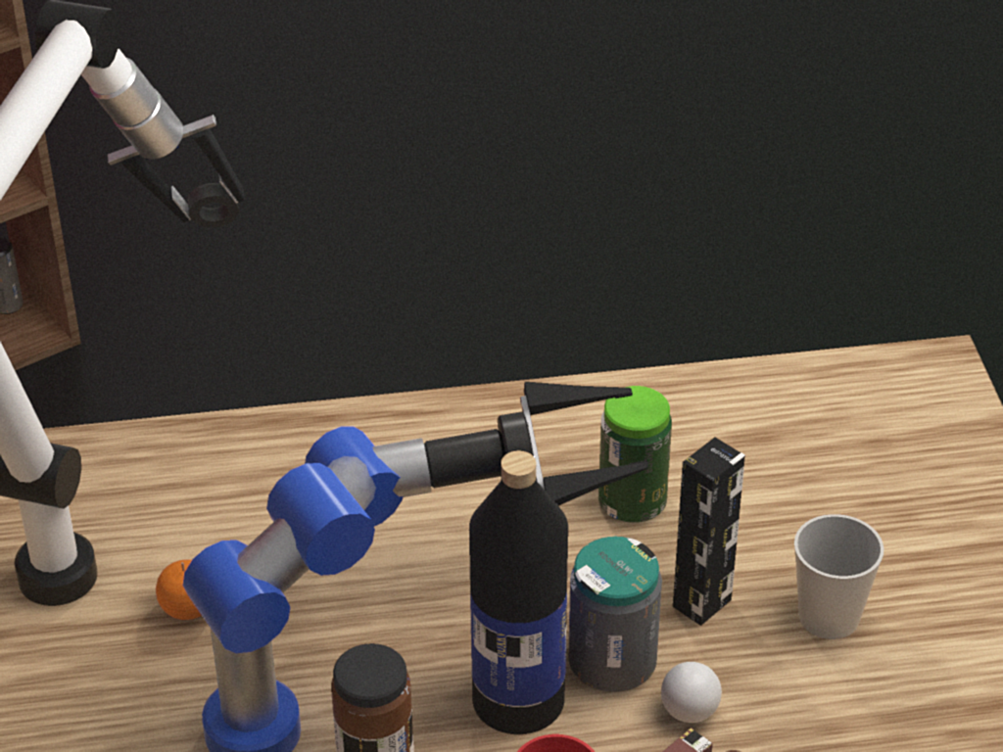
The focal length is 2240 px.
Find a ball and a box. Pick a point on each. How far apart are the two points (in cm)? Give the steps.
Ball: at (691, 691), depth ≈ 207.3 cm
Box: at (707, 530), depth ≈ 211.1 cm
Difference across the image ≈ 14.8 cm
Depth difference = 211.1 - 207.3 = 3.8 cm
Straight-line distance = √(difference across the image² + depth difference²) = √(14.8² + 3.8²) = 15.3 cm
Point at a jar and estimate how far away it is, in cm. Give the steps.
Position in the image: (614, 614)
Edge pixels: (611, 690), (617, 537)
Size in the image = √((617 - 611)² + (690 - 537)²) = 153 px
Physical size ≈ 15.0 cm
Depth = focal length × physical size / size in the image = 2240 × 15.0 / 153 = 219.6 cm
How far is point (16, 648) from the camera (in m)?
2.182
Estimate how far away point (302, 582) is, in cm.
224.6
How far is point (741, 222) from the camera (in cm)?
410.6
